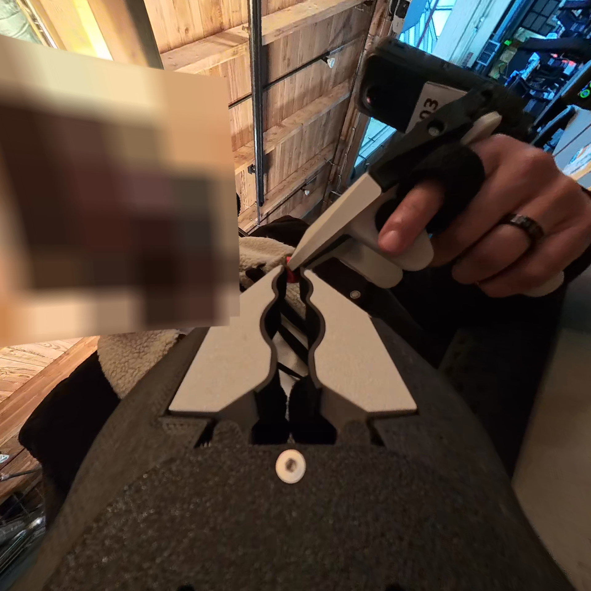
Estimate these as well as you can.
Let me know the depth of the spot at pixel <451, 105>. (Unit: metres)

The z-distance from the camera to the spot at pixel <451, 105> is 0.127 metres.

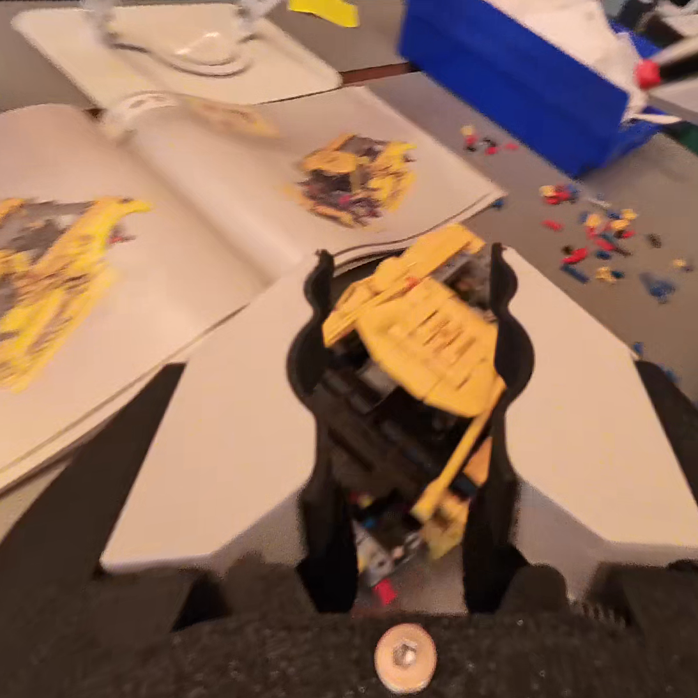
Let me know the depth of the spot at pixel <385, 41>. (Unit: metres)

The z-distance from the camera to the spot at pixel <385, 41> is 0.580 metres.

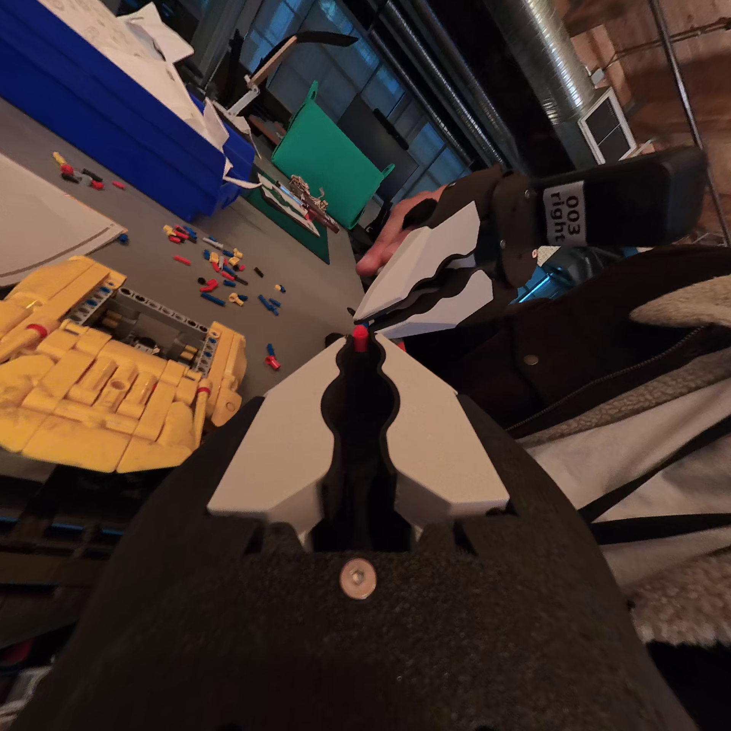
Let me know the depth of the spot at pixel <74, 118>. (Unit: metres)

The z-distance from the camera to the spot at pixel <74, 118> is 0.329 metres.

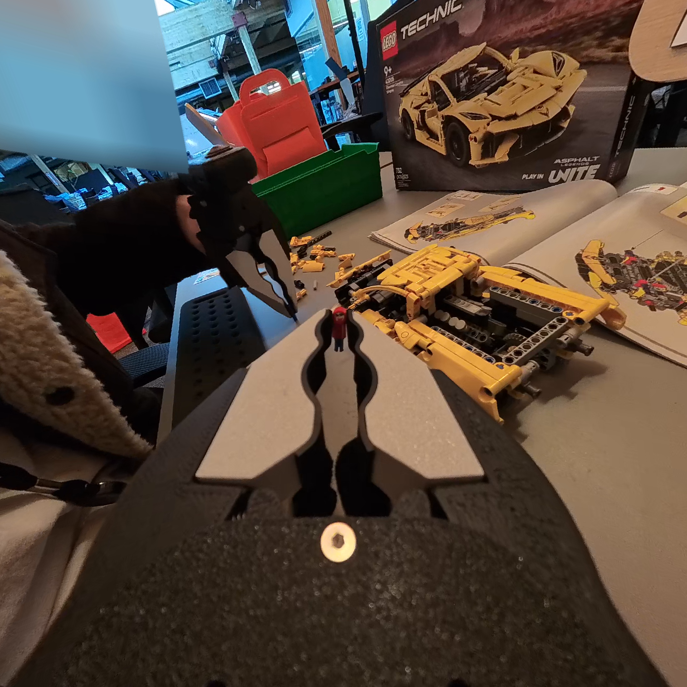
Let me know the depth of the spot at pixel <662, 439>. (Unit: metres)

The z-distance from the camera to the spot at pixel <662, 439> is 0.161 metres.

